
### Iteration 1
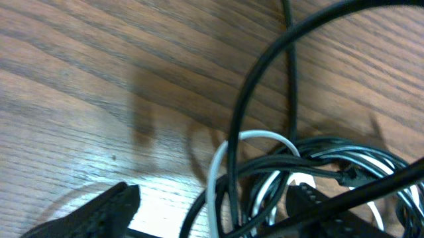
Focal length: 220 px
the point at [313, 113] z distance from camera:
14.0 cm
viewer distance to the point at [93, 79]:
11.5 cm

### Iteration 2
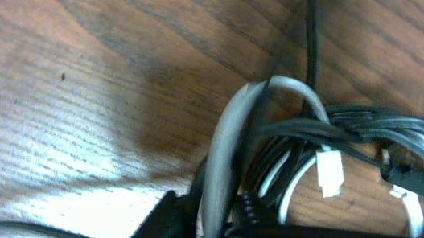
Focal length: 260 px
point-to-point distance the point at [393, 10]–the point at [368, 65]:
2.7 cm
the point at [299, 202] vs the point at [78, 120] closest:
the point at [78, 120]

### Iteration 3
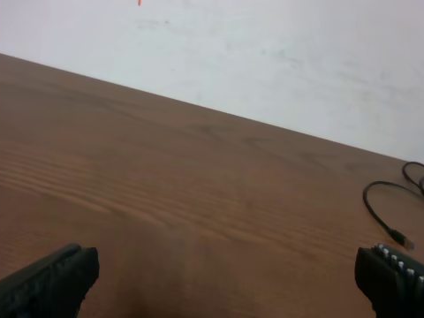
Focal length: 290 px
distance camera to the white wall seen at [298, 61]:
54.7 cm
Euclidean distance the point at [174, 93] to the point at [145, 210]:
34.1 cm
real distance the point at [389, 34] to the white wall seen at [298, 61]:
16.8 cm
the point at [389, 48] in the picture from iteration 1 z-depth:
14.4 cm
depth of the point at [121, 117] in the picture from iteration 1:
12.0 cm
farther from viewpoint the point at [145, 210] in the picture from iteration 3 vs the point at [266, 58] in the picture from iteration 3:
the point at [266, 58] in the picture from iteration 3
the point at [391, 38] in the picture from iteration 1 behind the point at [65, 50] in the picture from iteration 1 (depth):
3.2 cm
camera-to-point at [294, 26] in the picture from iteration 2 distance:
11.3 cm
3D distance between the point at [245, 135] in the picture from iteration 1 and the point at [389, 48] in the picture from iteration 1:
11.6 cm
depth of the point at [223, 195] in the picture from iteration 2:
8.9 cm
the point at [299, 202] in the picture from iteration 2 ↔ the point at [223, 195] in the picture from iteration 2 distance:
5.9 cm
